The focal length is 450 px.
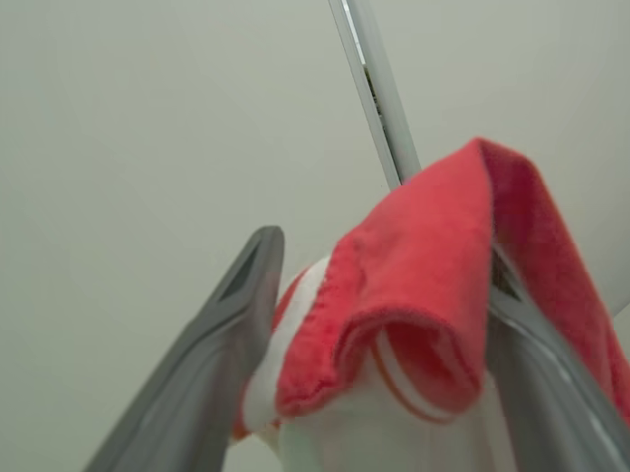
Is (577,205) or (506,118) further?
(577,205)

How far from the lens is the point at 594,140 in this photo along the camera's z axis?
0.984 metres

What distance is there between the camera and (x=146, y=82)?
0.575m

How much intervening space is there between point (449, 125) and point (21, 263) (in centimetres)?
66.4

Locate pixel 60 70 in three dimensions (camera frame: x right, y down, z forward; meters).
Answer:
(-0.291, -0.191, 0.536)

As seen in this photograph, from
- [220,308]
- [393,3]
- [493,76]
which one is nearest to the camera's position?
[220,308]

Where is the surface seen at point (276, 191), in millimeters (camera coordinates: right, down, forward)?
(-53, -65, 650)

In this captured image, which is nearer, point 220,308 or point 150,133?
point 220,308

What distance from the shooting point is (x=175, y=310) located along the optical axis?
0.596 metres

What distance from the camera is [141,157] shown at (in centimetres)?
57.6

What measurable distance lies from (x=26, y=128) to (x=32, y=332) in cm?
22.5

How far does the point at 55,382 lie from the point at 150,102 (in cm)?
34.4

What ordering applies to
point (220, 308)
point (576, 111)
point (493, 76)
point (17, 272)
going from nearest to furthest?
1. point (220, 308)
2. point (17, 272)
3. point (493, 76)
4. point (576, 111)

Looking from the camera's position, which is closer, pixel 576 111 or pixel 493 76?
pixel 493 76

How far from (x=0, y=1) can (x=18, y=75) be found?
0.083 meters

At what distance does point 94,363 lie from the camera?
1.837 ft

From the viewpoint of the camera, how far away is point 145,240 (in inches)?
22.85

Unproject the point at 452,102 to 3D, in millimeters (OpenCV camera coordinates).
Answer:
(256, -250, 786)

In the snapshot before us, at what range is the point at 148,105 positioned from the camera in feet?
1.892

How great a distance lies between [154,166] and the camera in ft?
1.912

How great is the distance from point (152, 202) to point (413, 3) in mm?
546

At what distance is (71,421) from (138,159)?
31.2 cm

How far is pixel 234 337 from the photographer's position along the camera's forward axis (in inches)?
3.35
